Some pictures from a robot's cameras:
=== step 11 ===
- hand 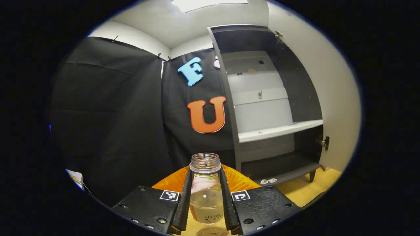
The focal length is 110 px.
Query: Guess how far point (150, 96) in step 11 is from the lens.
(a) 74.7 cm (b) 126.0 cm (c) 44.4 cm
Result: a
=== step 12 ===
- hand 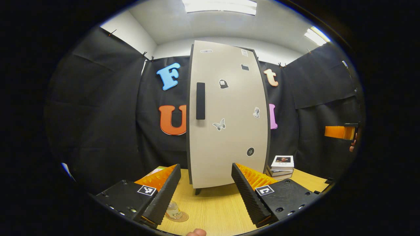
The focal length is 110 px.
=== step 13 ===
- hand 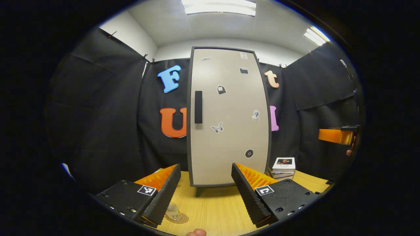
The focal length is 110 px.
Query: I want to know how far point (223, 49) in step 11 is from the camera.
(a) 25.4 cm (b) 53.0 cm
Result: b
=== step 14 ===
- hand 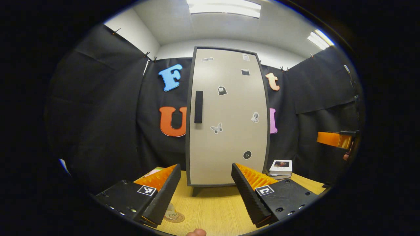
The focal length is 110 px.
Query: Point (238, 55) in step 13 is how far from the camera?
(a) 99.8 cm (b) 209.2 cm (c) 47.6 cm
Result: c
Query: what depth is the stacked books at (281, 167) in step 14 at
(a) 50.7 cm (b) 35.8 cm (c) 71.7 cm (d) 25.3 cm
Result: a
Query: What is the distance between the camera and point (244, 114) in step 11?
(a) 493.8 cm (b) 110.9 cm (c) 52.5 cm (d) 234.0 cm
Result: c
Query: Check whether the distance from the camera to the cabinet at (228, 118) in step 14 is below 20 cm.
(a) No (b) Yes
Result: a
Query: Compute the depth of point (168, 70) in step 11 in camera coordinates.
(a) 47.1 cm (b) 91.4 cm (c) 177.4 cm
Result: b
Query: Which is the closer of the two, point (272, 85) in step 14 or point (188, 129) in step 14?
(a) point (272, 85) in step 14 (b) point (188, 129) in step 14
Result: b
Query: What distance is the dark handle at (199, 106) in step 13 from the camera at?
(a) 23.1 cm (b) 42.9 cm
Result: b
